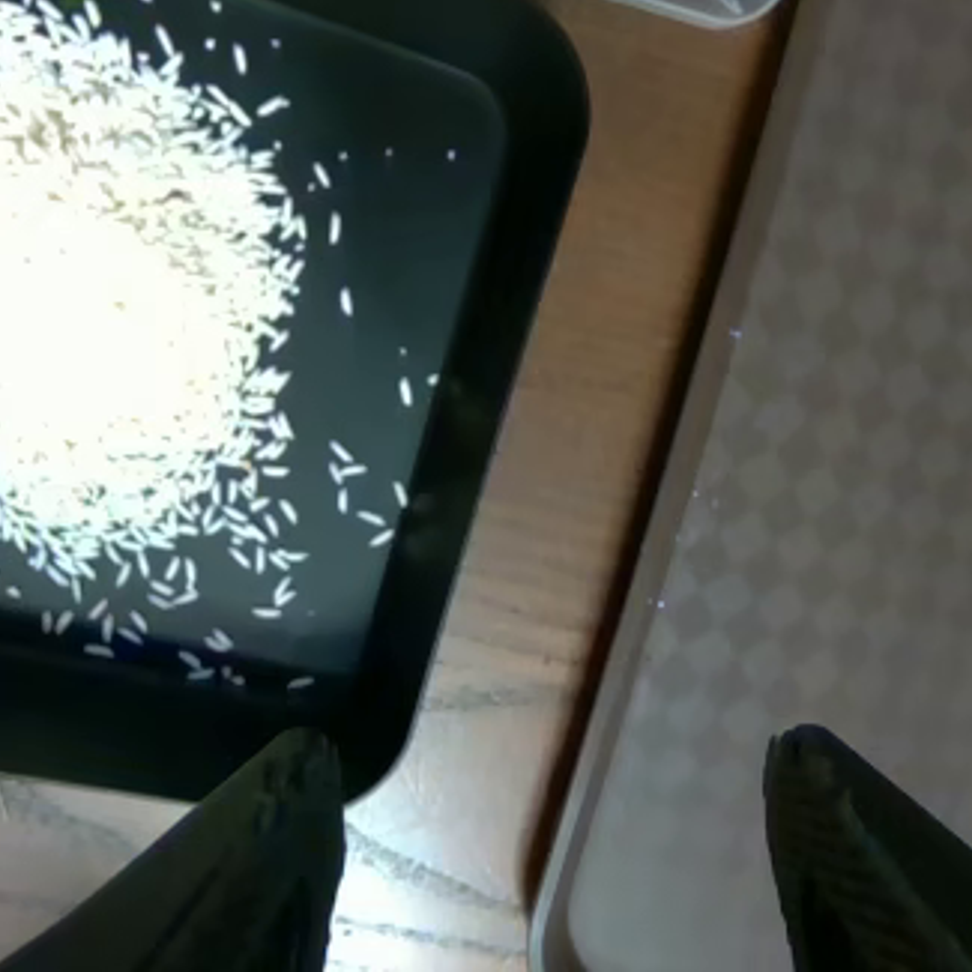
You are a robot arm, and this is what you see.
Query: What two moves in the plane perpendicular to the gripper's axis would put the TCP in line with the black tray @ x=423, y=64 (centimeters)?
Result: To center the black tray @ x=423, y=64 on the tool axis, the gripper moves 2.9 cm left and 5.0 cm up.
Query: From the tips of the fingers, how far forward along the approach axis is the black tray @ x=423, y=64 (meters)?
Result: The black tray @ x=423, y=64 lies ahead of the gripper tips, along the gripper axis, by 0.177 m.
